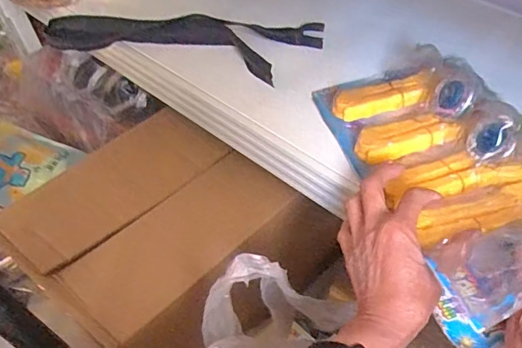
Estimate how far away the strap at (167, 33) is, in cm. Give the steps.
Edge pixels: (46, 26), (323, 47)
Actual size: about 34.7 cm
Apparent size = sqrt((323 - 46)^2 + (47 - 26)^2) = 278 px
Focal length: about 480 px
Distance from the camera = focal length * actual size / apparent size = 480 * 34.7 / 278 = 59.9 cm
